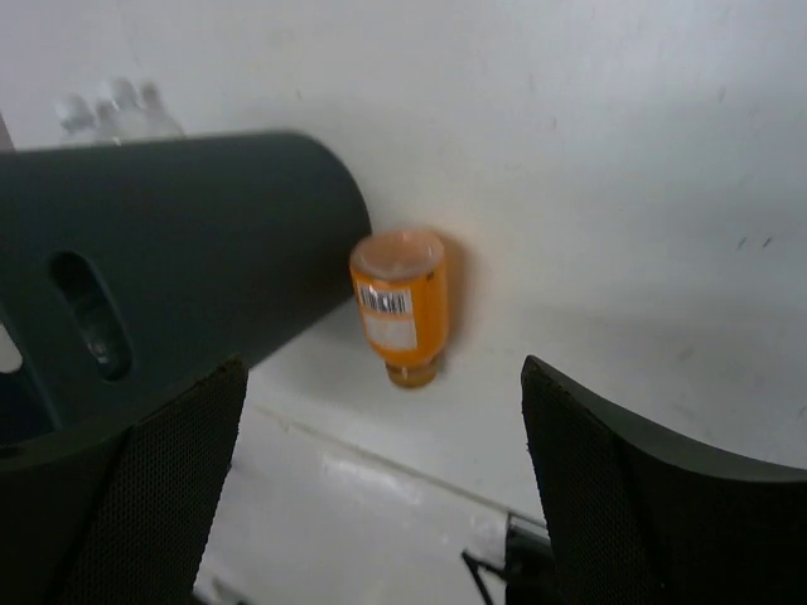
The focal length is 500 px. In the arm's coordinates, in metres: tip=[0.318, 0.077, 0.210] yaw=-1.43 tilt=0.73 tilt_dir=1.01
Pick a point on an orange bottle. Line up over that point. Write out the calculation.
Orange bottle: pixel (396, 265)
Spot straight below the gripper: (577, 223)
Offset right in the image ≈ -0.091 m
Offset up in the image ≈ -0.029 m
Image right, in the arm's axes = (cos(yaw), sin(yaw)) = (cos(-1.43), sin(-1.43)) = (0.140, -0.990)
Image up, in the arm's axes = (-sin(yaw), cos(yaw)) = (0.990, 0.140)
Move = offset right * image right + offset up * image up = -0.091 * (0.140, -0.990) + (-0.029) * (0.990, 0.140) = (-0.041, 0.086) m
New position = tip + move = (0.318, 0.077) + (-0.041, 0.086) = (0.277, 0.163) m
Distance to move = sqrt((-0.041)^2 + 0.086^2) = 0.095 m
Lined up to begin with (within 0.02 m)? 0.095 >= 0.02, so no
